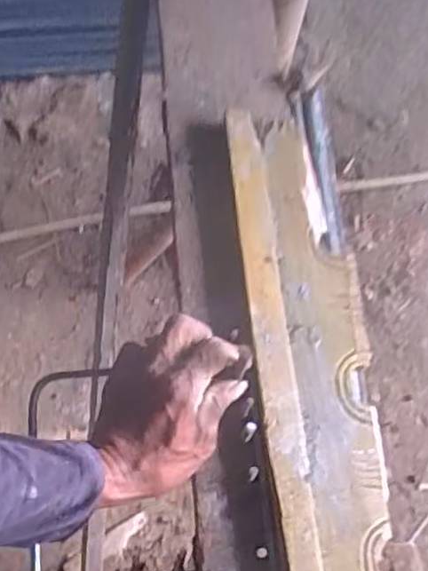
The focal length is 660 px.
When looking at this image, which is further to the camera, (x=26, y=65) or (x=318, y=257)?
(x=26, y=65)

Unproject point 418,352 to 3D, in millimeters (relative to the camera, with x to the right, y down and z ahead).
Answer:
(411, 136, 1374)

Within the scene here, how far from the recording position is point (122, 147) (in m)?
0.733

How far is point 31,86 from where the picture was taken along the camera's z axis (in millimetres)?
1792

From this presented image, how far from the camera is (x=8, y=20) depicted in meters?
1.890

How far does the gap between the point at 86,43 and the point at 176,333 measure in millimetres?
1571

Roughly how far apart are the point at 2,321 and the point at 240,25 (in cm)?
95.5

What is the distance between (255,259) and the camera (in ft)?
1.802

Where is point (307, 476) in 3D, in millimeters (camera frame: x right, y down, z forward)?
(67, 137, 475)

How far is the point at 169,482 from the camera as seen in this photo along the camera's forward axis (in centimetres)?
45.1

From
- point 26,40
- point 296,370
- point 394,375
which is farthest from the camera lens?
point 26,40

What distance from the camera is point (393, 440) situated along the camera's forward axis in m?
1.272

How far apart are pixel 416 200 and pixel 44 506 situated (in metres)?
1.257

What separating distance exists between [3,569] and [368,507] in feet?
3.114

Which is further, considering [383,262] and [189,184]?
[383,262]

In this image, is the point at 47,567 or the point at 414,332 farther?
the point at 414,332

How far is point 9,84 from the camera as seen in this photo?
6.098 feet

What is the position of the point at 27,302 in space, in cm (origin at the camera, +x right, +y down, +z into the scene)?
(-41.4, 3.7, 143.5)

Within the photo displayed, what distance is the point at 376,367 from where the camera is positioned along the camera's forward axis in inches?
53.02

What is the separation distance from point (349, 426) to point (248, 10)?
0.436 metres

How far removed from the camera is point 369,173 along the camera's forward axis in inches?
60.20

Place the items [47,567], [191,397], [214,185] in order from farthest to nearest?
[47,567] > [214,185] > [191,397]

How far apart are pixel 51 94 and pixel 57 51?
0.203m
